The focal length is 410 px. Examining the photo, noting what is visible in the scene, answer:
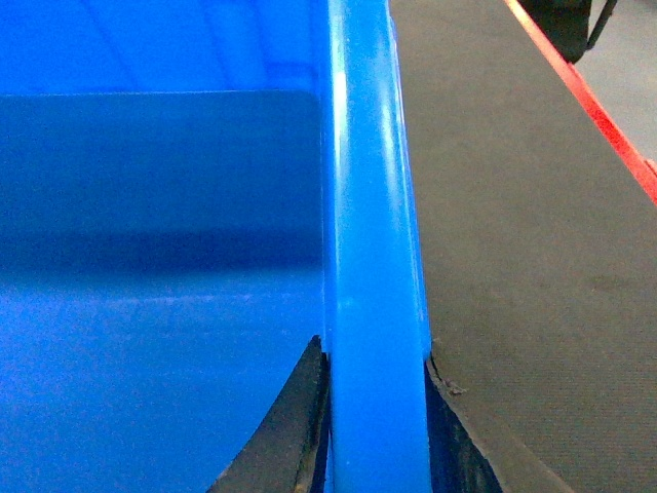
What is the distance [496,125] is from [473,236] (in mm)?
226

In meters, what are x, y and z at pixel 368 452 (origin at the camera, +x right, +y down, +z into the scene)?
(0.005, 0.034, 0.071)

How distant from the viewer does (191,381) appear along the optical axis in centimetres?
21.4

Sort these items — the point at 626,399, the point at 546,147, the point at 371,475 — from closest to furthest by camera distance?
the point at 371,475, the point at 626,399, the point at 546,147

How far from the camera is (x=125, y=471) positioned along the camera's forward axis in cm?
20.1

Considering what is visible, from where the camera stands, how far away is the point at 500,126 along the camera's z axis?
1.836ft

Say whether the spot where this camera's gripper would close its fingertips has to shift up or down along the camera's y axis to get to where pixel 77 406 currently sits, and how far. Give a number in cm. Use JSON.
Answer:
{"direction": "down", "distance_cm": 5.6}

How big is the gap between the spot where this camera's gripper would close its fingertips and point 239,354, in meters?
0.136

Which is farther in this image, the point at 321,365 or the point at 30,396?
the point at 30,396

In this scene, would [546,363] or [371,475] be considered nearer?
[371,475]

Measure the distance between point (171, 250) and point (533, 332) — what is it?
0.291 meters

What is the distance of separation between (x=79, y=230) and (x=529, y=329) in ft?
1.130

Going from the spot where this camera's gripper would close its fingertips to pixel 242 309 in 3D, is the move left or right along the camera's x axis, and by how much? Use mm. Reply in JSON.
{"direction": "left", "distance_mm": 61}

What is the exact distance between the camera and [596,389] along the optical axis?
0.316 metres

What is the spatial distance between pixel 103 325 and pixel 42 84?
0.164 meters

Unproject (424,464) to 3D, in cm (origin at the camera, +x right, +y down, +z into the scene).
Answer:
(1.4, 3.3, 6.5)

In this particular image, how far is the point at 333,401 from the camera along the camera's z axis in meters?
0.074

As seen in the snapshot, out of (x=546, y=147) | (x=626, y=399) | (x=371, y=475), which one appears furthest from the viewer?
(x=546, y=147)

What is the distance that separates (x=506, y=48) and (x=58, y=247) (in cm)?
74.1

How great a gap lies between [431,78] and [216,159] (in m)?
0.491

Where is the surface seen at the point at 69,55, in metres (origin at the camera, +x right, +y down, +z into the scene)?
(-0.158, -0.117, 0.242)

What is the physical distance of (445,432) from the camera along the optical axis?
7.5 cm

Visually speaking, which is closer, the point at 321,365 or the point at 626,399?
the point at 321,365

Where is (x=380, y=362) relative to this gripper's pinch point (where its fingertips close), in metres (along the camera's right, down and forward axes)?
(-0.001, -0.003, -0.025)

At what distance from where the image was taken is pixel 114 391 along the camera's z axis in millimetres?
213

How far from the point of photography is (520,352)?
1.099 ft

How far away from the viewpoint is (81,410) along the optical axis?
0.210 meters
